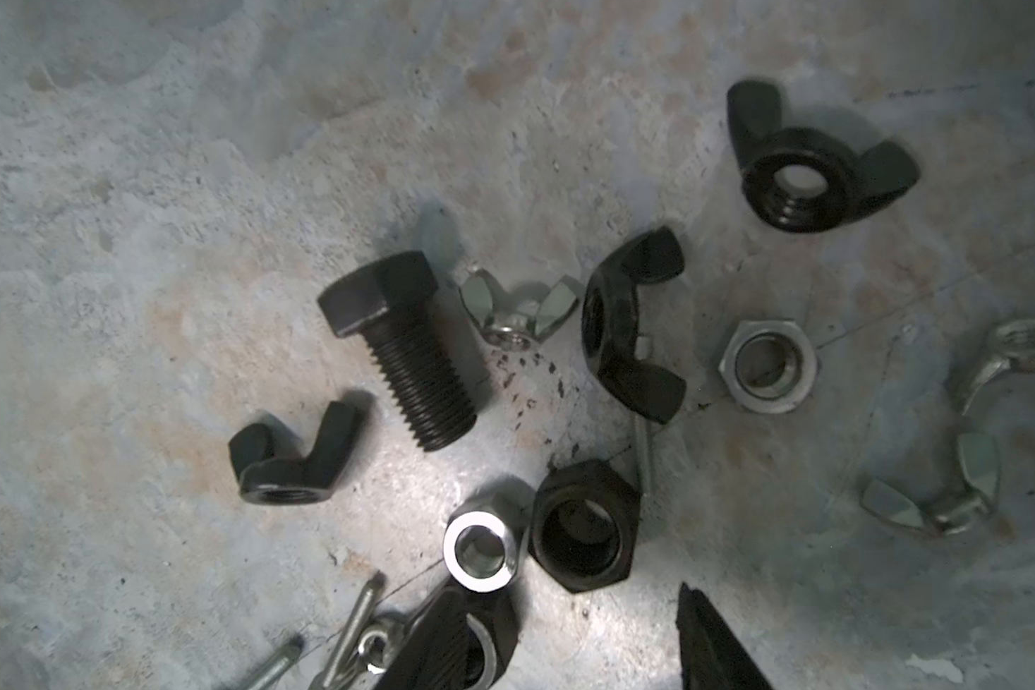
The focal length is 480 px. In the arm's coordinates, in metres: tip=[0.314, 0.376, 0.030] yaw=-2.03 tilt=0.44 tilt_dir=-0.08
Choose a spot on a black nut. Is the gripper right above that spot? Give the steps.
Black nut: at (588, 506)
Going straight down, the gripper lands at: (566, 584)
Gap right in the image ≈ 0.005 m
Gap up in the image ≈ 0.016 m
Image right, in the arm's axes = (cos(yaw), sin(yaw)) = (cos(-2.03), sin(-2.03)) = (-0.443, -0.896)
Image up, in the arm's axes = (-sin(yaw), cos(yaw)) = (0.896, -0.443)
Move = gap right · image right + gap up · image up = 0.005 · (-0.443, -0.896) + 0.016 · (0.896, -0.443) = (0.012, -0.012) m
Goal = tip + move = (0.314, 0.376) + (0.012, -0.012) = (0.326, 0.364) m
Length of the move = √(0.012² + (-0.012)²) = 0.017 m
Lined up (within 0.02 m)? 0.017 < 0.02, so yes
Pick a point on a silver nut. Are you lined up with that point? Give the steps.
Silver nut: at (767, 367)
Going straight down, the gripper lands at: (566, 584)
Gap right in the image ≈ 0.044 m
Gap up in the image ≈ 0.046 m
Image right, in the arm's axes = (cos(yaw), sin(yaw)) = (cos(-2.03), sin(-2.03)) = (-0.443, -0.896)
Image up, in the arm's axes = (-sin(yaw), cos(yaw)) = (0.896, -0.443)
Move = gap right · image right + gap up · image up = 0.044 · (-0.443, -0.896) + 0.046 · (0.896, -0.443) = (0.022, -0.060) m
Goal = tip + move = (0.314, 0.376) + (0.022, -0.060) = (0.336, 0.316) m
Length of the move = √(0.022² + (-0.060)²) = 0.064 m
Lined up (within 0.02 m)? 0.064 ≥ 0.02, so no
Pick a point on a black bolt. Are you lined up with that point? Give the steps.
Black bolt: at (372, 303)
Going straight down, the gripper lands at: (566, 584)
Gap right in the image ≈ -0.038 m
Gap up in the image ≈ 0.058 m
Image right, in the arm's axes = (cos(yaw), sin(yaw)) = (cos(-2.03), sin(-2.03)) = (-0.443, -0.896)
Image up, in the arm's axes = (-sin(yaw), cos(yaw)) = (0.896, -0.443)
Move = gap right · image right + gap up · image up = -0.038 · (-0.443, -0.896) + 0.058 · (0.896, -0.443) = (0.069, 0.008) m
Goal = tip + move = (0.314, 0.376) + (0.069, 0.008) = (0.383, 0.384) m
Length of the move = √(0.069² + 0.008²) = 0.069 m
Lined up (within 0.02 m)? 0.069 ≥ 0.02, so no
